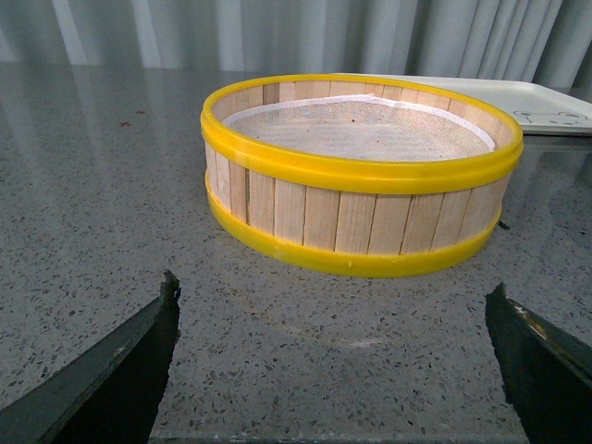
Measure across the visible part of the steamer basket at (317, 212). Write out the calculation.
Actual size ~ 17.8 cm
Edge pixels: (206, 159), (504, 191)
Size in pixels = sqrt((504 - 206)**2 + (191 - 159)**2) = 300 px
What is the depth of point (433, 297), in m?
0.194
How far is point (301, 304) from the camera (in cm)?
18.5
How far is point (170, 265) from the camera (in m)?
0.205
